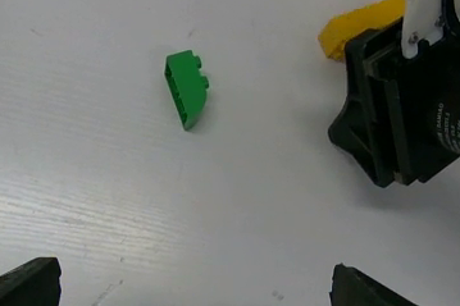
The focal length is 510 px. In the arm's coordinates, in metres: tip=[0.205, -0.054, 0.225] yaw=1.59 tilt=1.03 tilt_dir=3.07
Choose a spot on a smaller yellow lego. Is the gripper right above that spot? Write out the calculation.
Smaller yellow lego: at (331, 33)
Where the gripper would land: (157, 284)
Offset right in the image ≈ 0.129 m
Offset up in the image ≈ 0.196 m
Image right, in the arm's axes = (cos(yaw), sin(yaw)) = (cos(1.59), sin(1.59)) = (-0.019, 1.000)
Image up, in the arm's axes = (-sin(yaw), cos(yaw)) = (-1.000, -0.019)
Move = offset right × image right + offset up × image up = 0.129 × (-0.019, 1.000) + 0.196 × (-1.000, -0.019) = (-0.198, 0.125) m
New position = tip + move = (0.205, -0.054) + (-0.198, 0.125) = (0.007, 0.071) m
Length of the move = √((-0.198)² + 0.125²) = 0.234 m
Lined up (within 0.02 m)? 0.234 ≥ 0.02, so no
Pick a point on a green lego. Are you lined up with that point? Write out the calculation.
Green lego: at (188, 85)
Where the gripper would land: (157, 284)
Offset right in the image ≈ 0.017 m
Offset up in the image ≈ 0.138 m
Image right, in the arm's axes = (cos(yaw), sin(yaw)) = (cos(1.59), sin(1.59)) = (-0.019, 1.000)
Image up, in the arm's axes = (-sin(yaw), cos(yaw)) = (-1.000, -0.019)
Move = offset right × image right + offset up × image up = 0.017 × (-0.019, 1.000) + 0.138 × (-1.000, -0.019) = (-0.138, 0.014) m
New position = tip + move = (0.205, -0.054) + (-0.138, 0.014) = (0.067, -0.040) m
Length of the move = √((-0.138)² + 0.014²) = 0.139 m
Lined up (within 0.02 m)? 0.139 ≥ 0.02, so no
